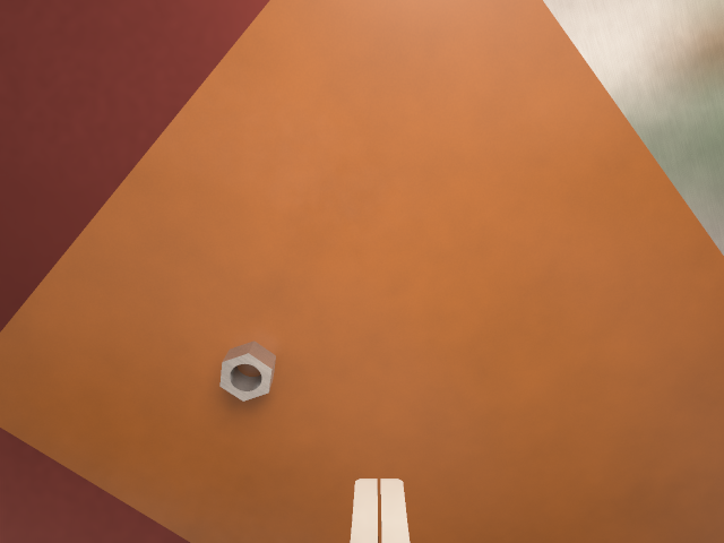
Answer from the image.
1. Camera-to-nut at pixel <243, 381> range, in mm?
214 millimeters
2. I need to know which of the spot at <282, 308> and the spot at <352, 485> is farther from the camera.
the spot at <352, 485>
3. Measure the spot at <352, 485> to the nut at pixel <243, 381>, straight line. (Unit: mm)
101 millimeters
